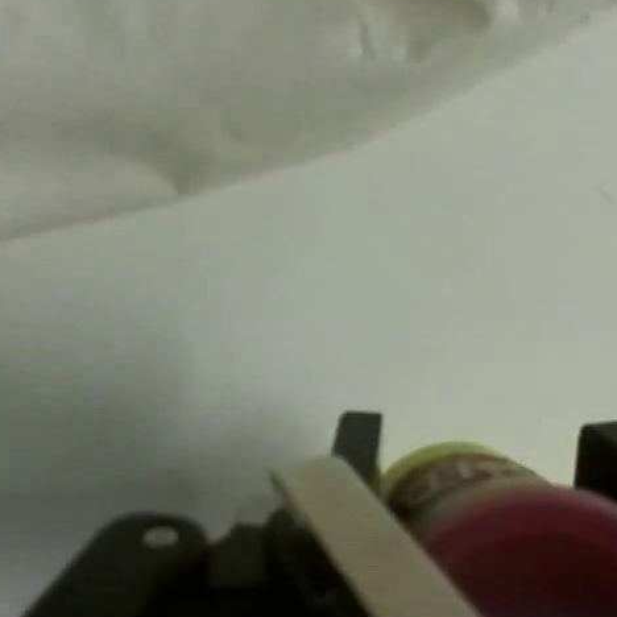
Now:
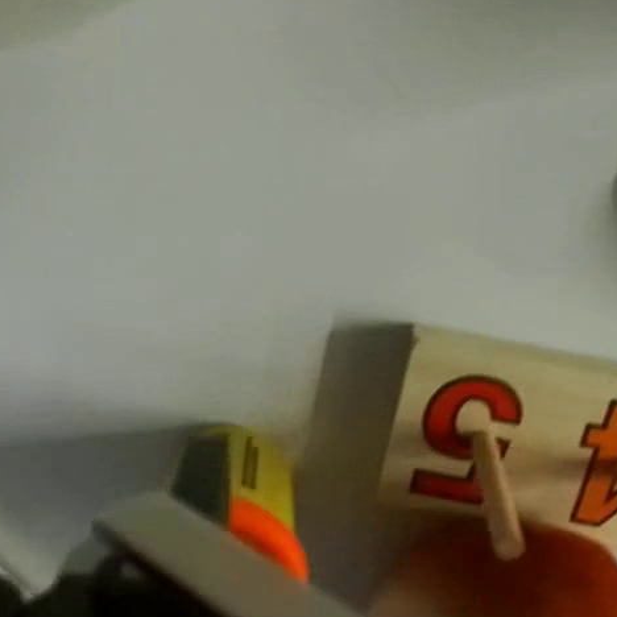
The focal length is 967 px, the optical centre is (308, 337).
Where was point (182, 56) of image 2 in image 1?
[383, 217]
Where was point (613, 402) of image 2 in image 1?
out of view
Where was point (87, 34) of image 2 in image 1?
[264, 198]
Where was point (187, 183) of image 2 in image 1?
[389, 379]
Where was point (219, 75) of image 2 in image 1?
[429, 239]
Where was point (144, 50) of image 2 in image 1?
[335, 214]
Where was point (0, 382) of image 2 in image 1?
out of view
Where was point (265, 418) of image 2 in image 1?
out of view
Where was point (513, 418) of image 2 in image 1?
out of view
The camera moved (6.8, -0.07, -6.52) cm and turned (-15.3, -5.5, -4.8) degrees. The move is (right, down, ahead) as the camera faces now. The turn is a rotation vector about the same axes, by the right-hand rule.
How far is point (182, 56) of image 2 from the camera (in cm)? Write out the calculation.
In image 1: (383, 217)
Lens distortion: small
Without the rotation = (383, 217) rotated by (15.3, 5.5, 4.8) degrees = (509, -53)
Shift in x = 509 - 182 = 327 px
Pixels from centre = 509 - 308 = 201 px
Depth = (focal length · move right - pixels from centre · move ahead) / shift = (967 · 6.8 - 201 · (-6.52)) / 327 = (6575.6 - (-1310.52)) / 327 = 7886.12 / 327 = 24.1 cm
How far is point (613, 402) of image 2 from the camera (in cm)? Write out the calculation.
In image 1: out of view, so can't triangulate
Estimated depth ≈ 26.0 cm
